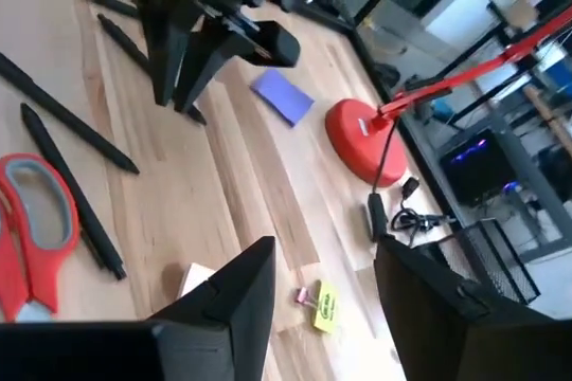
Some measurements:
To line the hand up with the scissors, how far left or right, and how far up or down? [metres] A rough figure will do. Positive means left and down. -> 0.16, 0.07
